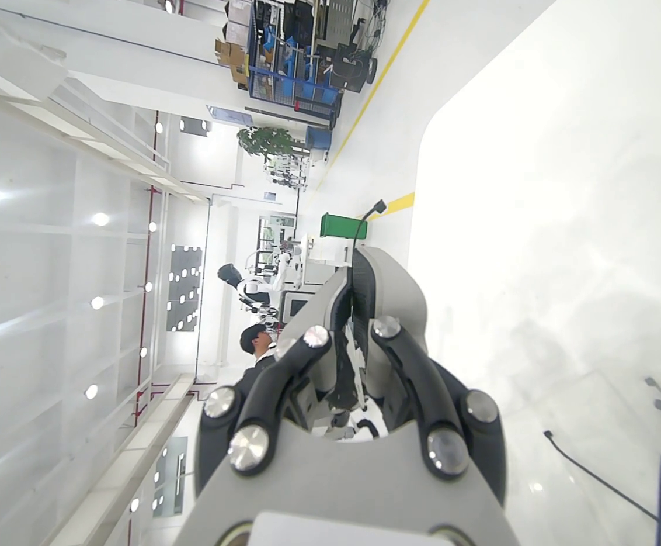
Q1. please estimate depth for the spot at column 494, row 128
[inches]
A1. 10.5 inches

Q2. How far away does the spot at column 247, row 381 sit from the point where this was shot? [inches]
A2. 3.3 inches

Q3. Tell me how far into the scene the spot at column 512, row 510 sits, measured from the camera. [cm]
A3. 21.1 centimetres

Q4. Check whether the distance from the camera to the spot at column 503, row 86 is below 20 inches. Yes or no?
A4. yes

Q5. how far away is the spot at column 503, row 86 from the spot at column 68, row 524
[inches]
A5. 294.8 inches

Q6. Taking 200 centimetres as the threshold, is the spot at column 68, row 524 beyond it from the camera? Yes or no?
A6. yes

